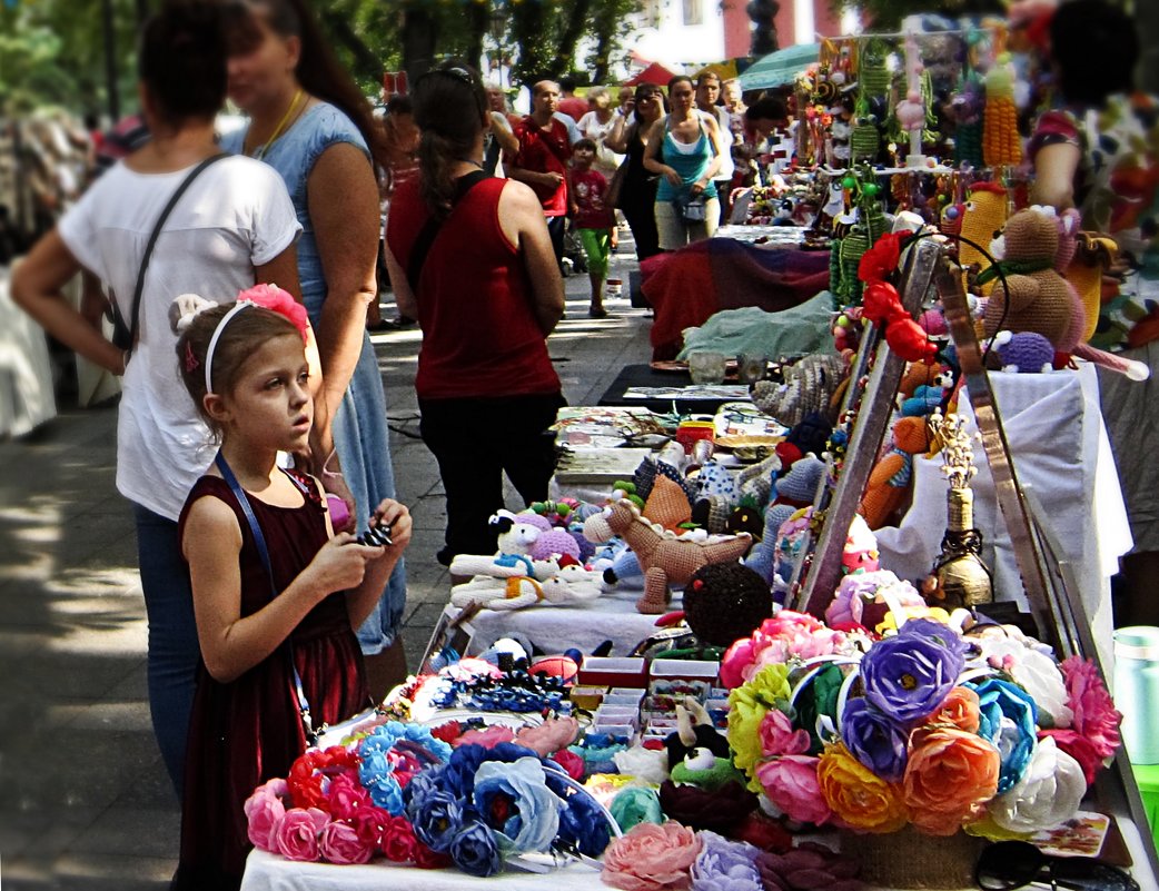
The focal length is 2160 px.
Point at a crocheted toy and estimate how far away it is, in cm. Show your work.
Position in the image: (661, 552)
Endpoints: (584, 527), (739, 558)
Apparent span = √((739 - 584)² + (558 - 527)²) = 158 px
Physical span ≈ 26.7 cm
Depth = focal length · physical span / apparent span = 2160 · 26.7 / 158 = 365.0 cm
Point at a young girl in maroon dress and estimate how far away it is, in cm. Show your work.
Position in the image: (260, 578)
Endpoints: (238, 884), (270, 286)
Apparent span = √((270 - 238)² + (884 - 286)²) = 599 px
Physical span ≈ 76.9 cm
Depth = focal length · physical span / apparent span = 2160 · 76.9 / 599 = 277.3 cm
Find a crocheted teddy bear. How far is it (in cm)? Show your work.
Position in the image: (1028, 279)
Endpoints: (1023, 210), (1031, 330)
Apparent span = √((1031 - 1023)² + (330 - 210)²) = 120 px
Physical span ≈ 22.3 cm
Depth = focal length · physical span / apparent span = 2160 · 22.3 / 120 = 401.4 cm
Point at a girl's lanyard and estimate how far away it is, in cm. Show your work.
Position in the image: (274, 586)
Endpoints: (218, 452), (315, 744)
Apparent span = √((315 - 218)² + (744 - 452)²) = 308 px
Physical span ≈ 39.2 cm
Depth = focal length · physical span / apparent span = 2160 · 39.2 / 308 = 274.9 cm
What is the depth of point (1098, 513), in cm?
390.6
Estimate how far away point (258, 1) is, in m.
1.672
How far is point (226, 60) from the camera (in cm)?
168.9
